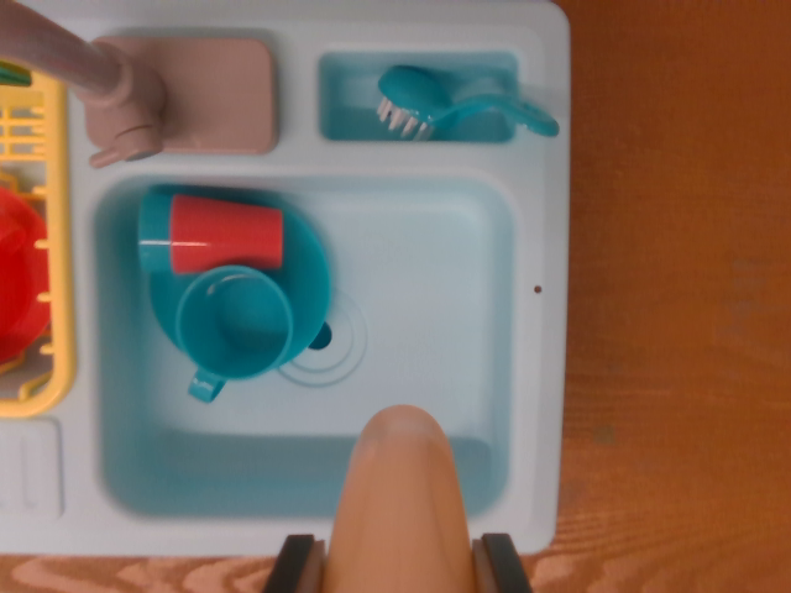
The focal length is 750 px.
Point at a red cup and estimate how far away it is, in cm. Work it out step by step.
Position in the image: (223, 235)
Opposite edges: (169, 234), (283, 234)
Size in the image = 283 − 169 = 114 px
Real size ≈ 5.5 cm
Distance = focal length × real size / size in the image = 750 × 5.5 / 114 = 36.2 cm
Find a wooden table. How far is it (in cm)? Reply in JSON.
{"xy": [680, 308], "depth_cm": 45.8}
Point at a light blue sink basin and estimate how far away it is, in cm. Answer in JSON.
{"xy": [431, 261], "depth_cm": 41.9}
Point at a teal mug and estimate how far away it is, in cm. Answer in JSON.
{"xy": [234, 325], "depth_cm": 42.0}
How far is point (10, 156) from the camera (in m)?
0.390
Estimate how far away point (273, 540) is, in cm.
38.3
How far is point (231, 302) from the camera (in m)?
0.416
